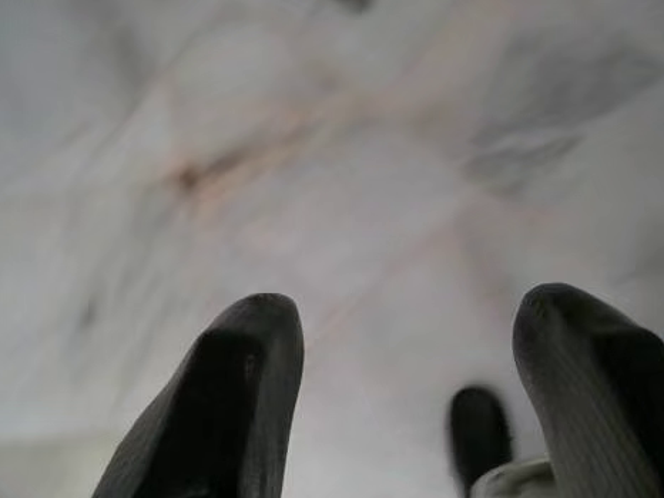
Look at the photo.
Compute the depth of the spot at (445, 475) in camera coordinates. Roughly is fine.
Answer:
0.64 metres
Quick check: how far is the spot at (375, 50) from the spot at (460, 430)? Roughly is fine.
Answer:
0.50 metres
How far is it from the spot at (133, 97) over to the spot at (515, 33)? Roughly is fine.
Answer:
0.53 metres
What's the 3D distance the spot at (445, 475) to the spot at (94, 201)? Roughly is fine.
Answer:
0.58 metres
Between the spot at (460, 430) and the spot at (133, 97), what's closest to the camera?
Answer:
the spot at (460, 430)
Along the viewing direction, how far away is the spot at (94, 201)? Roughly is fine.
Answer:
0.80 metres
How far does the spot at (375, 50) lie from the point of view of this shot? Roughly is fine.
Answer:
0.78 metres
How far off is the spot at (636, 7) from whoever took this picture? Roughly is fine.
Answer:
0.77 metres
